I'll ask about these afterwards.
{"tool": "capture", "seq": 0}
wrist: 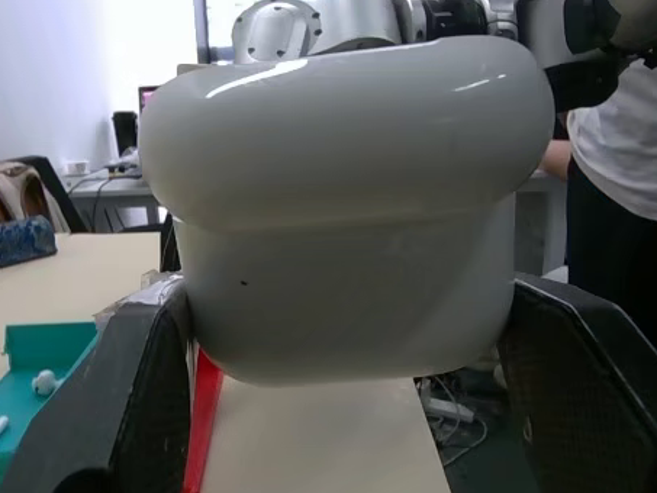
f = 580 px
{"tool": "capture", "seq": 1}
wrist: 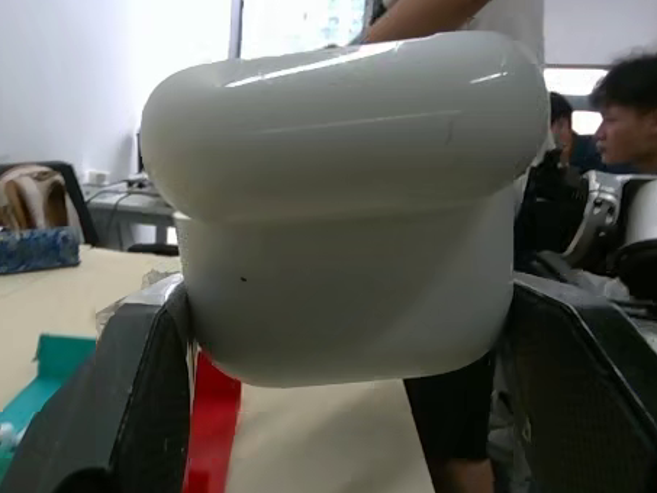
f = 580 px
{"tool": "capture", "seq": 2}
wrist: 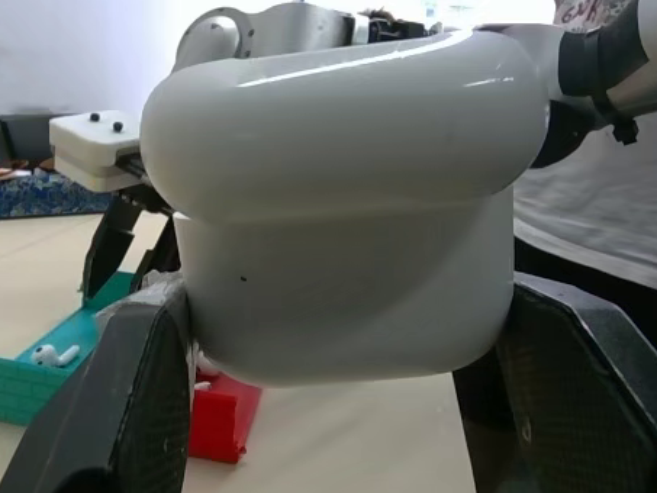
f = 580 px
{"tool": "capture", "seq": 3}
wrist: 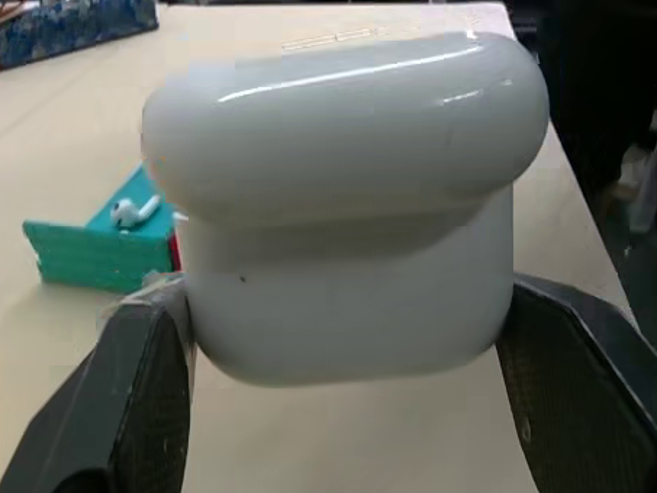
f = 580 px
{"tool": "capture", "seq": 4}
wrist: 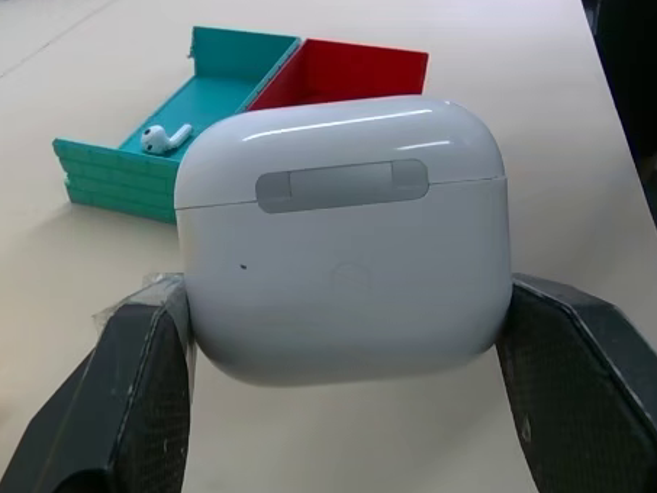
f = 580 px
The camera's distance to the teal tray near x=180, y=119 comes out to 13.5 in.
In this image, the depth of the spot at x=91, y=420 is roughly 2.4 in.
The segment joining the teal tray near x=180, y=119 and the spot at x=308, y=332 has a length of 11.1 in.
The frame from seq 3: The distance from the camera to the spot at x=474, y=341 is 3.5 in.
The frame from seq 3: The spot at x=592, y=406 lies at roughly 2.7 in from the camera.
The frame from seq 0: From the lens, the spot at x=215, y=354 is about 3.6 in away.
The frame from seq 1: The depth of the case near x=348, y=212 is 3.1 in.
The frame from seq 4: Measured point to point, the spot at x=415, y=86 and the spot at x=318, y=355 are 11.4 in apart.
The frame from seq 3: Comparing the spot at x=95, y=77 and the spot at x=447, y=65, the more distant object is the spot at x=95, y=77.
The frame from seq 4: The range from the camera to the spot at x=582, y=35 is 19.7 in.
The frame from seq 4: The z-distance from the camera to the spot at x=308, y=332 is 3.5 in.
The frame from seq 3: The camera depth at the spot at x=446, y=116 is 2.8 in.
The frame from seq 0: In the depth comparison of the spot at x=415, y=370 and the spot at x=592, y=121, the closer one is the spot at x=415, y=370.
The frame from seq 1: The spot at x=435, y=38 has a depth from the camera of 3.0 in.
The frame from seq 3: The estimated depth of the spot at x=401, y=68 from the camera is 2.8 in.
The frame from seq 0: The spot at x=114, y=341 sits 2.9 in from the camera.
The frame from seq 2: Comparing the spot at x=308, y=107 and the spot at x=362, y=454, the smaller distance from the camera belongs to the spot at x=308, y=107.
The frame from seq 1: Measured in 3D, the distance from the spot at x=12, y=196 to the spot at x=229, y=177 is 43.9 in.
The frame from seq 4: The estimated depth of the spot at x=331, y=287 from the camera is 3.4 in.
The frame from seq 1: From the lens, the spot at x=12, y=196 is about 40.2 in away.
